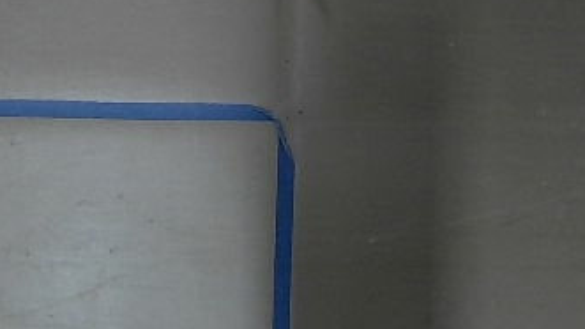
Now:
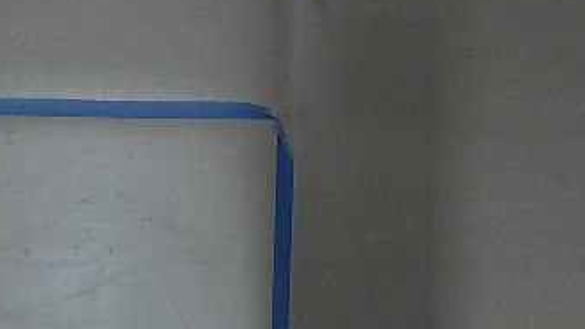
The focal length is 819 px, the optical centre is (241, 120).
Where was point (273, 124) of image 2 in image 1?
[274, 126]
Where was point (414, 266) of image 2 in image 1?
[415, 268]
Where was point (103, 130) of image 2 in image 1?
[104, 131]
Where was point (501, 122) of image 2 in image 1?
[501, 125]
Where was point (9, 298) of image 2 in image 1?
[10, 299]
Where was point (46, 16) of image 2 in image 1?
[48, 18]
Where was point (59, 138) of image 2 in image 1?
[60, 140]
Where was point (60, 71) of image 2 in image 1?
[62, 73]
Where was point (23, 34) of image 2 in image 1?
[25, 36]
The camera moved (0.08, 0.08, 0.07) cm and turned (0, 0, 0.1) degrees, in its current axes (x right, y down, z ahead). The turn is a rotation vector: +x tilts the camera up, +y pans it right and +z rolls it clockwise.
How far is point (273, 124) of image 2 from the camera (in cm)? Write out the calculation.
Match in image 1: (274, 126)
Lens distortion: small
With the camera's turn undone = (274, 126) rotated by (0, 0, -0.1) degrees = (274, 126)
Parallax in y = 126 - 124 = 2 px, too small to triangulate
Depth by eye ≈ 47.4 cm
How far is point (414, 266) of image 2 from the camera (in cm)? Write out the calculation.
Match in image 1: (415, 268)
Lens distortion: small
With the camera's turn undone = (415, 268) rotated by (0, 0, -0.1) degrees = (415, 268)
Parallax in y = 268 - 266 = 2 px, too small to triangulate
Depth by eye ≈ 48.2 cm
